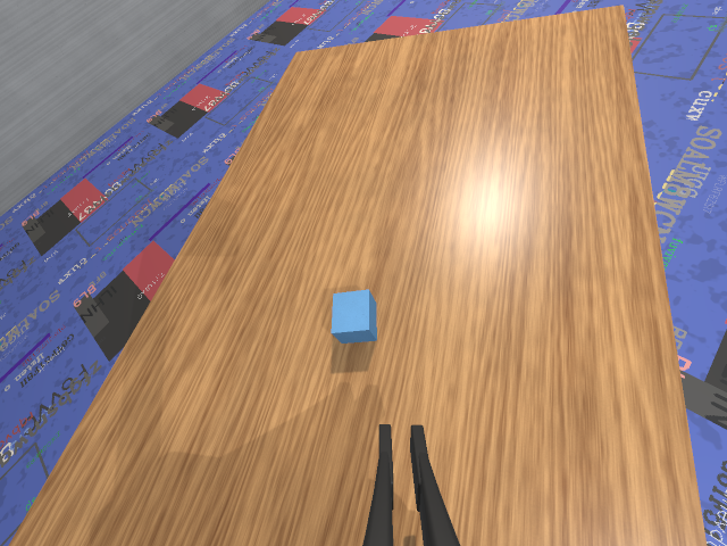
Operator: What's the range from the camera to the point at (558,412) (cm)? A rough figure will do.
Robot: about 18 cm
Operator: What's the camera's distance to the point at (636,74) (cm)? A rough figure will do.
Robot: about 28 cm
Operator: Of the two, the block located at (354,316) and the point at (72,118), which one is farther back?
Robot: the point at (72,118)
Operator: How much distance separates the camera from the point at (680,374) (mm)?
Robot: about 174 mm
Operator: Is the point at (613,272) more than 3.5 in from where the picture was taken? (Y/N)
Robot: Y
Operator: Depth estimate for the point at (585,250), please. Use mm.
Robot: about 219 mm
